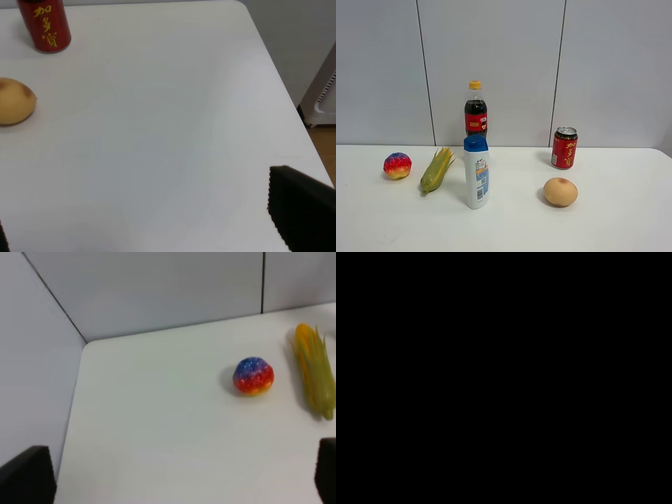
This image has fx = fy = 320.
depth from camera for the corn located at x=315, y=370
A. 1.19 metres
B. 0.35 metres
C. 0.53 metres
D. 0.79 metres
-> C
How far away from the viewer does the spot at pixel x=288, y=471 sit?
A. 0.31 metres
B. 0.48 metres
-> B
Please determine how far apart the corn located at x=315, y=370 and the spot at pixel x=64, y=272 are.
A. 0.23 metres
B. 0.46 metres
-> B
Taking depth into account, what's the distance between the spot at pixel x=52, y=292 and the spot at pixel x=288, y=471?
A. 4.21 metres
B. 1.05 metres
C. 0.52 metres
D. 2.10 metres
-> C
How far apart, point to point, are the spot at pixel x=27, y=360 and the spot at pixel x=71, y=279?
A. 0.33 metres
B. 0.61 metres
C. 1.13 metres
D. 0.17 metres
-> D
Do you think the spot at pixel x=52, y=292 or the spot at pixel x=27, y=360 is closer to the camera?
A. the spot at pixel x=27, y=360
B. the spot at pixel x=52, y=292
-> A
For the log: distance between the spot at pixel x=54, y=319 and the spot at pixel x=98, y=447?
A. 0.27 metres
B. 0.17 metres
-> A
